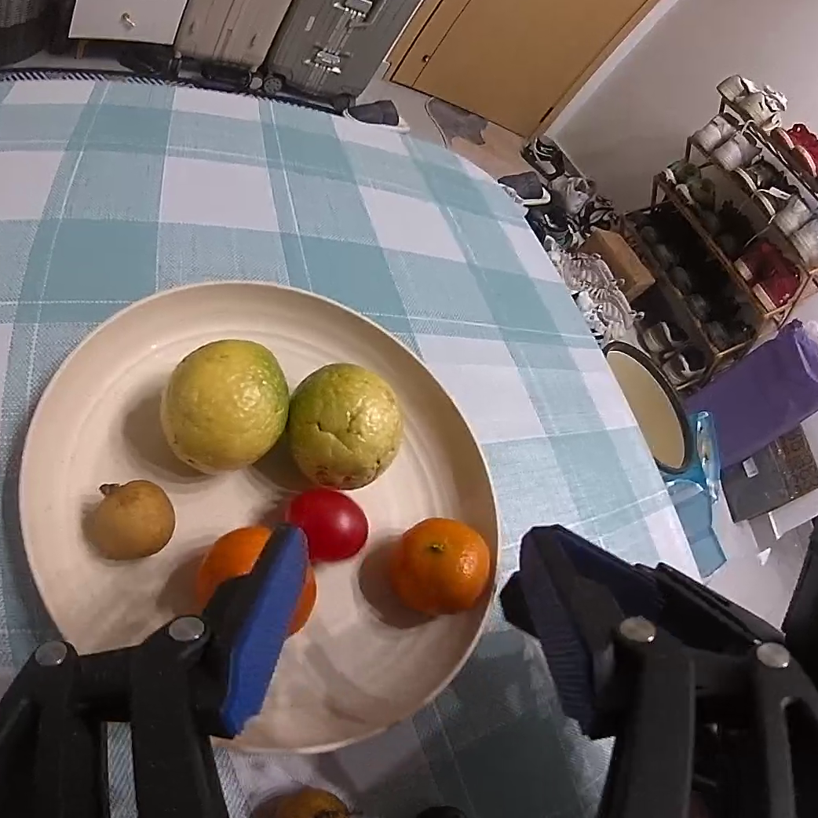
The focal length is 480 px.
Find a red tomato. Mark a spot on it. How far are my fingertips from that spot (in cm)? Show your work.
Where the fingertips would meet: pixel (414, 536), depth ≈ 13.1 cm
Red tomato: pixel (334, 522), depth ≈ 20.0 cm
Forward = object depth − fingertip depth = 20.0 − 13.1 = 6.9 cm
Right of the fingertips ≈ -3.4 cm
Down from the fingertips ≈ 1.3 cm
Total distance = √(forward² + right² + down²) = √(6.9² + (-3.4)² + 1.3²) = 7.8 cm
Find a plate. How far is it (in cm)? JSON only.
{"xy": [369, 660], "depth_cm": 20.0}
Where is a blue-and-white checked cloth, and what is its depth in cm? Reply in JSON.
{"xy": [194, 196], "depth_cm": 29.7}
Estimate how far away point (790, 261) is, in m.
1.293
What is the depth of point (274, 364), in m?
0.202
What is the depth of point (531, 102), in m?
2.266
